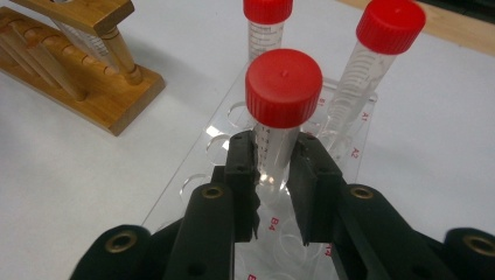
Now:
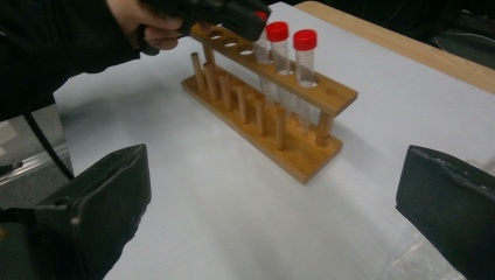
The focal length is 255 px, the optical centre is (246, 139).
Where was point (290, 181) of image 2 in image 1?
[100, 135]
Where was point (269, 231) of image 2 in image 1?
[67, 203]
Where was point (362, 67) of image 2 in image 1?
out of view
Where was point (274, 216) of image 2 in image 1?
[76, 183]
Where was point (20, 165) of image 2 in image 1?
out of view
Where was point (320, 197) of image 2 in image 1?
[136, 146]
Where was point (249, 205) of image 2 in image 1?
[43, 179]
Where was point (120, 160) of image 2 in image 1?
on the gripper
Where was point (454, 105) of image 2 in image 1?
[292, 14]
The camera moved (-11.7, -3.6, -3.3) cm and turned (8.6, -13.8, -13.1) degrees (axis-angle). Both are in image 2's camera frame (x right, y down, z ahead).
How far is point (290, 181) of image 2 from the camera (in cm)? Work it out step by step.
Match in image 1: (100, 135)
Lens distortion: small
Without the rotation = (100, 135) rotated by (-8.6, 13.8, 13.1) degrees = (173, 148)
Shift in x = 173 - 290 = -117 px
Pixels from centre = 173 - 246 = -73 px
Depth = (focal length · move right - pixels from centre · move ahead) / shift = (255 · (-11.7) - (-73) · (-3.3)) / (-117) = (-2983.5 - 240.9) / (-117) = -3224.4 / (-117) = 27.6 cm
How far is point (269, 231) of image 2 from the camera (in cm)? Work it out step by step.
Match in image 1: (67, 203)
Lens distortion: small
Without the rotation = (67, 203) rotated by (-8.6, 13.8, 13.1) degrees = (130, 201)
Shift in x = 130 - 269 = -139 px
Pixels from centre = 130 - 246 = -116 px
Depth = (focal length · move right - pixels from centre · move ahead) / shift = (255 · (-11.7) - (-116) · (-3.3)) / (-139) = (-2983.5 - 382.8) / (-139) = -3366.3 / (-139) = 24.2 cm
